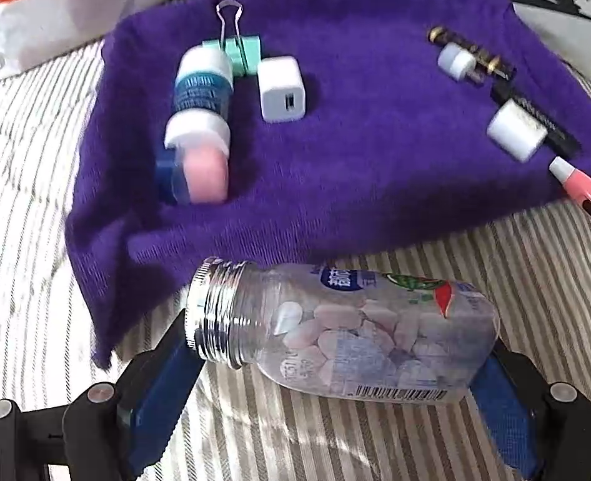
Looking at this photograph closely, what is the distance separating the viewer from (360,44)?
10.67 inches

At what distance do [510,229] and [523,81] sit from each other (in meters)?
0.147

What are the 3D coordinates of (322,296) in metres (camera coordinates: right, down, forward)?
(0.006, 0.014, 0.093)

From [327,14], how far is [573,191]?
0.760 feet

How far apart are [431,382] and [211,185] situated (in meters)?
0.139

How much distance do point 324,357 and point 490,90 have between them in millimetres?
242

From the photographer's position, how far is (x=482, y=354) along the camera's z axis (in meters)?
0.088

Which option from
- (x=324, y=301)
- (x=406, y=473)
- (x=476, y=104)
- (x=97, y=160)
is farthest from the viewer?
(x=476, y=104)

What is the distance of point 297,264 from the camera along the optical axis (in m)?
0.106

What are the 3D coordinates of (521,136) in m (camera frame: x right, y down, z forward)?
(0.137, -0.062, 0.198)

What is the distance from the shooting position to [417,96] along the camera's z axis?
24.3 cm

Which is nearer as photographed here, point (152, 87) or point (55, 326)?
point (55, 326)

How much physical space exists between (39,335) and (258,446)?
0.432 feet

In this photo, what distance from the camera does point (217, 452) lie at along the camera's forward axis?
151 millimetres

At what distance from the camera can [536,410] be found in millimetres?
65

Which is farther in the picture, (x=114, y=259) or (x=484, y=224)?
(x=484, y=224)

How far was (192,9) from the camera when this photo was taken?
246 mm

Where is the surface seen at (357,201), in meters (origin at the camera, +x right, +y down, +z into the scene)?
(0.027, -0.017, 0.166)

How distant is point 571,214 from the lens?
0.202 m

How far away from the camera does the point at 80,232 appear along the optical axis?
146 mm

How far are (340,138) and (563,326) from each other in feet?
0.565

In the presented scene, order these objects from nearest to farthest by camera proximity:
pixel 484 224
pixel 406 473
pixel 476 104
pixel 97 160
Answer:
pixel 406 473 < pixel 97 160 < pixel 484 224 < pixel 476 104
